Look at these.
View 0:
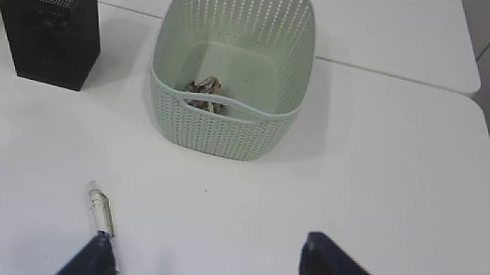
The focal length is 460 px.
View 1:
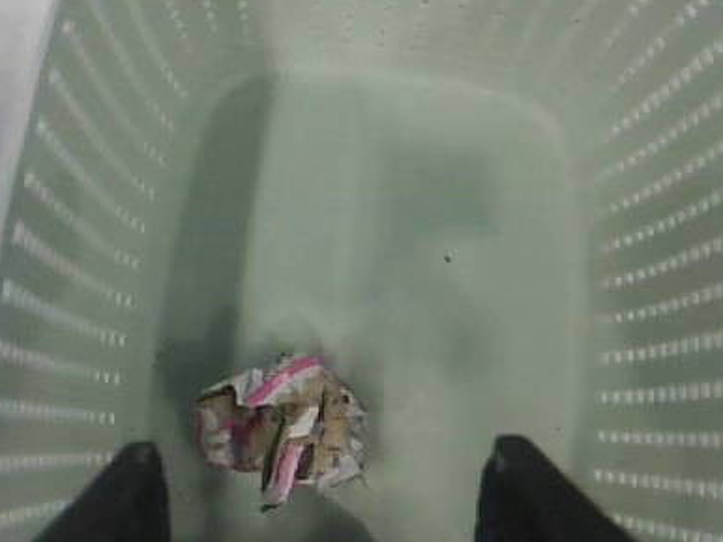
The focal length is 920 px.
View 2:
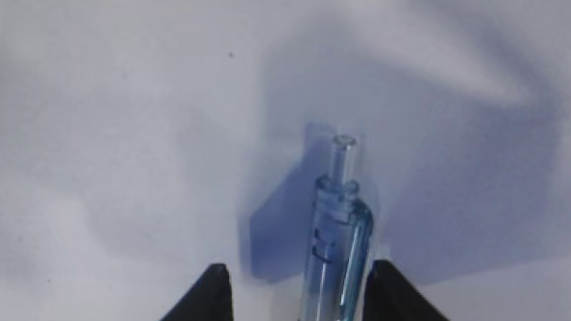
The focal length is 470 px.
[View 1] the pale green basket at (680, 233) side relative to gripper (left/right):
right
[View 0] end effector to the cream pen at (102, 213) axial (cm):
25.7
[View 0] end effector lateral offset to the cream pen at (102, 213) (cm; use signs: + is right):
-8.8
